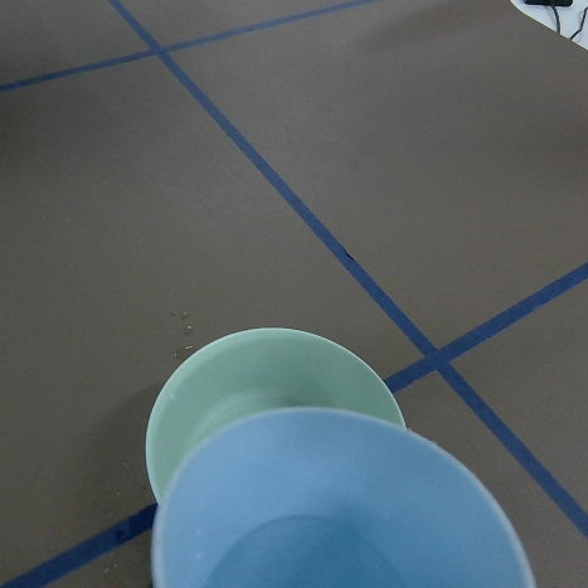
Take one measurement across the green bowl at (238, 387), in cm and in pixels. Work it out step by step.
Physical size ~ 11.2 cm
Edge pixels: (146, 434), (367, 364)
Size in pixels = sqrt((367 - 146)**2 + (434 - 364)**2) = 232 px
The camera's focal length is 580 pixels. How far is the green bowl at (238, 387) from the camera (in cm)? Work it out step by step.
Depth = focal length * physical size / size in pixels = 580 * 11.2 / 232 = 28.0 cm
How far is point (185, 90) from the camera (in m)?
0.515
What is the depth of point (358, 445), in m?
0.185
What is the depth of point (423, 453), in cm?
19.2
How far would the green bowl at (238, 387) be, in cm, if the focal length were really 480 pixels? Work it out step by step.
Depth = focal length * physical size / size in pixels = 480 * 11.2 / 232 = 23.2 cm
